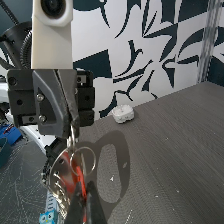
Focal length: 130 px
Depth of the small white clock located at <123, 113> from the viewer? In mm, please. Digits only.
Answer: 631
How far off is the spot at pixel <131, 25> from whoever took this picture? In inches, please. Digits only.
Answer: 23.6
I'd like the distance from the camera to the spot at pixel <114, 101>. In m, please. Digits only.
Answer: 0.762
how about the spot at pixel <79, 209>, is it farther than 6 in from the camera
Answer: no
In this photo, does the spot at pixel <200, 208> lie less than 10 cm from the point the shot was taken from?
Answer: no
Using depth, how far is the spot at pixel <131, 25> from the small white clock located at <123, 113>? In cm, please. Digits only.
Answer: 36.5
